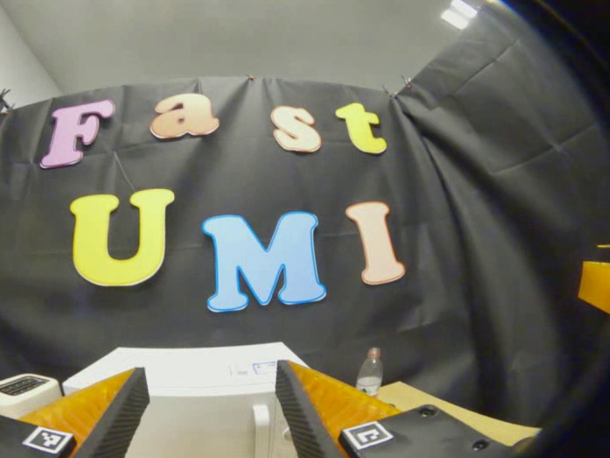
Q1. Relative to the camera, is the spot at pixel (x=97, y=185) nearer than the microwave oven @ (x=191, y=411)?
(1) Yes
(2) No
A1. 2

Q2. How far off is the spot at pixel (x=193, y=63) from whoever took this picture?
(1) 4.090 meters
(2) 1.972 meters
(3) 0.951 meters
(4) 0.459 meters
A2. 2

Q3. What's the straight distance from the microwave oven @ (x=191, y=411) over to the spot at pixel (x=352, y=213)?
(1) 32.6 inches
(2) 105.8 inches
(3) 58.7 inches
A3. 1

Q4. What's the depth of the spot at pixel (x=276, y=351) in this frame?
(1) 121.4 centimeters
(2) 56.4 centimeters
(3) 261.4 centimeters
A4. 2

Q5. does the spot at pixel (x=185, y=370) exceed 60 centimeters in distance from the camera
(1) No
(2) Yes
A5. 1

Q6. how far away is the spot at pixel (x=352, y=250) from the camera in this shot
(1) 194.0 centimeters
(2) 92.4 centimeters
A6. 2

